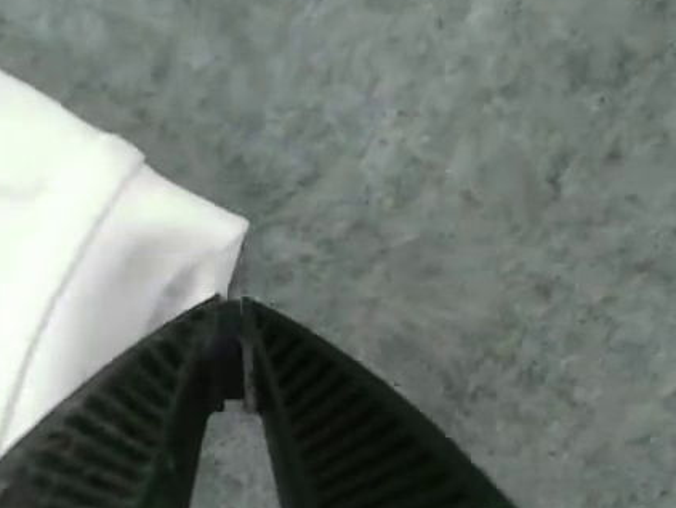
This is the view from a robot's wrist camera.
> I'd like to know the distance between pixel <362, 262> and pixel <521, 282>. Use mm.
31 millimeters
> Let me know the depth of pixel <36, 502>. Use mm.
85 millimeters
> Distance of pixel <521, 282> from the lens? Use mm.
137 millimeters
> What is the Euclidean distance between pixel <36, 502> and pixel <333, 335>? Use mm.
62 millimeters
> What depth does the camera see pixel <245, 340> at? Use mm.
126 millimeters
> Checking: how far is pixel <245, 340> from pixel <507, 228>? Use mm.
52 millimeters
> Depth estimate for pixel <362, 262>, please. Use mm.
131 millimeters
